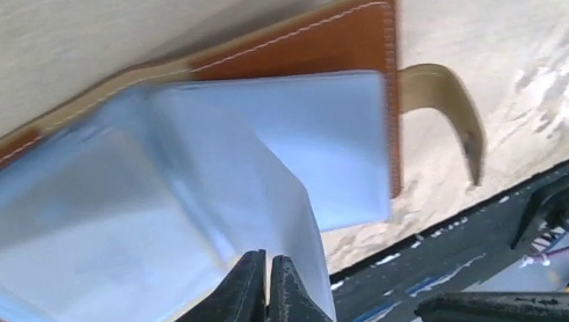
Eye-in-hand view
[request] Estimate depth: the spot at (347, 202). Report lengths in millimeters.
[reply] 163 mm from the camera.
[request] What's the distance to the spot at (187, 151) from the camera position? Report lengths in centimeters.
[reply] That's 14.7 cm.
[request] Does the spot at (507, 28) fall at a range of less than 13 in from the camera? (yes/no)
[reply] yes
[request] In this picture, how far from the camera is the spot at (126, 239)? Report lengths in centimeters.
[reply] Estimated at 15.5 cm.
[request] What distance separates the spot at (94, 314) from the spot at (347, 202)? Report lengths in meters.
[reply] Somewhere around 0.093 m.
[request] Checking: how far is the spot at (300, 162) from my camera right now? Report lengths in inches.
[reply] I'd say 5.8 in.
